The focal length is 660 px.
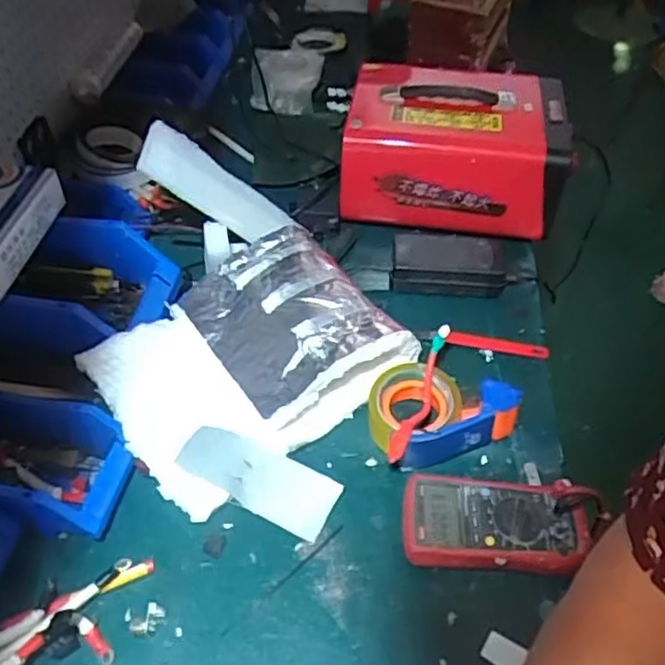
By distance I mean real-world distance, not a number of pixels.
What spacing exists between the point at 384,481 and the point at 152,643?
27.6 centimetres

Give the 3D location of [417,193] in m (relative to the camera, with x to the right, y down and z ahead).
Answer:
(0.120, -0.195, 0.932)

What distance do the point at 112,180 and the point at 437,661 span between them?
0.698 meters

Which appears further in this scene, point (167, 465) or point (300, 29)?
point (300, 29)

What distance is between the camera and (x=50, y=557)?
2.095ft

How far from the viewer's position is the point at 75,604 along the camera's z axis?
60.9cm

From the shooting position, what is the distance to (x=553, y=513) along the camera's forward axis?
2.126 ft

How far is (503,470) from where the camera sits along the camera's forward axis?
0.727 meters

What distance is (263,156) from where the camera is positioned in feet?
3.540

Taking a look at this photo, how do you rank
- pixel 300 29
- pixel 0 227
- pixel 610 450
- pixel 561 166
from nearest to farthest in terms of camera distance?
1. pixel 0 227
2. pixel 561 166
3. pixel 300 29
4. pixel 610 450

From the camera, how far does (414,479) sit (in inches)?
26.24

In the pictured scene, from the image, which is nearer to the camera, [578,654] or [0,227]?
[578,654]

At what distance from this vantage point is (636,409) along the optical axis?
7.871ft

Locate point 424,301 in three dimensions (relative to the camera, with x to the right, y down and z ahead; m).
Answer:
(0.125, -0.042, 0.900)

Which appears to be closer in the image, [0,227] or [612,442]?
[0,227]

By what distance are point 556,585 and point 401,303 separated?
408 mm

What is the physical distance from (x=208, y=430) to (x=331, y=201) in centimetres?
42.1

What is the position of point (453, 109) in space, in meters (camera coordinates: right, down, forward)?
(0.167, -0.307, 0.914)

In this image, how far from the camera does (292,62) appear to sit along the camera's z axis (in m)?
1.241

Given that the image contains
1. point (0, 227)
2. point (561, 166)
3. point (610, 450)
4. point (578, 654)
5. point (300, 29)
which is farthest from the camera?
point (610, 450)

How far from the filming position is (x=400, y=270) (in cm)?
87.8

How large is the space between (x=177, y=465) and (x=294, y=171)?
55.5cm

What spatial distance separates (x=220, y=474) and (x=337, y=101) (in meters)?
0.846
